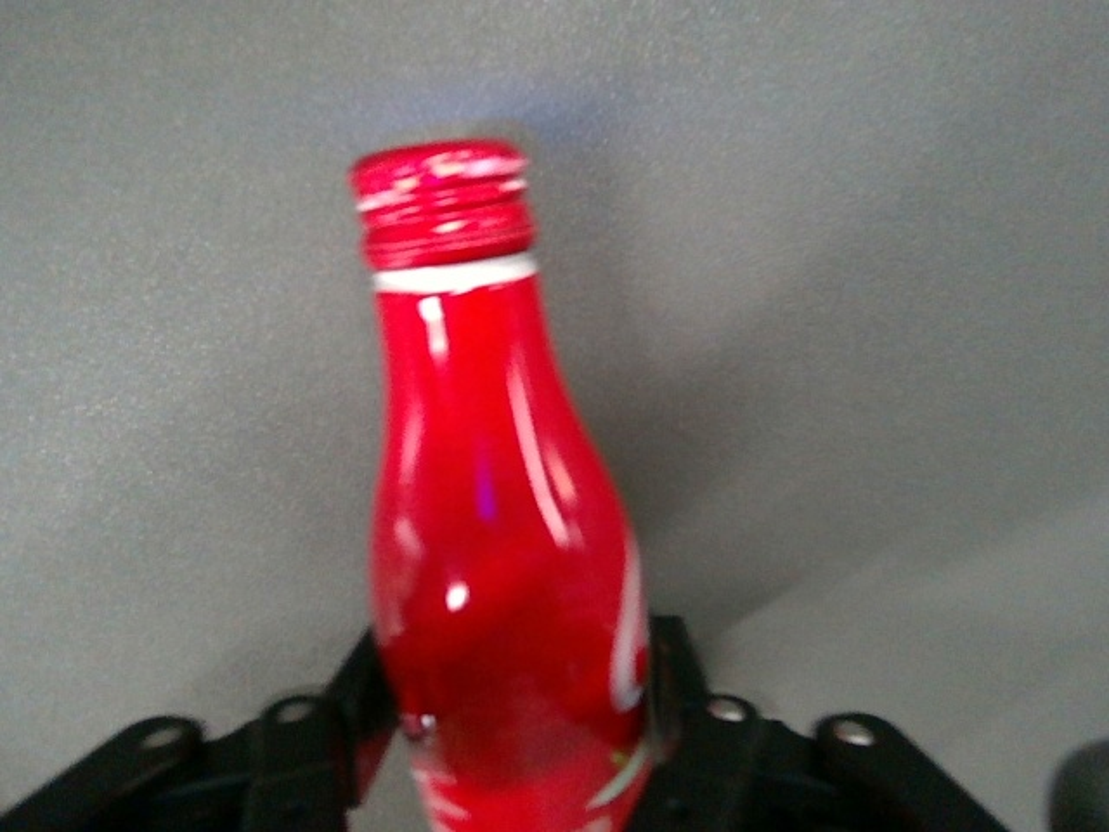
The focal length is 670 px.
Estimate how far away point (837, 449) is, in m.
0.151
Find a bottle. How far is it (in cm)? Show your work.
Pixel: (506, 590)
Edges: (376, 493), (610, 482)
Span in the image = √((610 − 376)² + (493 − 482)²) = 234 px
True span ≈ 4.4 cm
Depth = focal length × true span ÷ span in the image = 670 × 4.4 ÷ 234 = 12.6 cm
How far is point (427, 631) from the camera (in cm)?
11.9
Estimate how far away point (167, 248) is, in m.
0.129
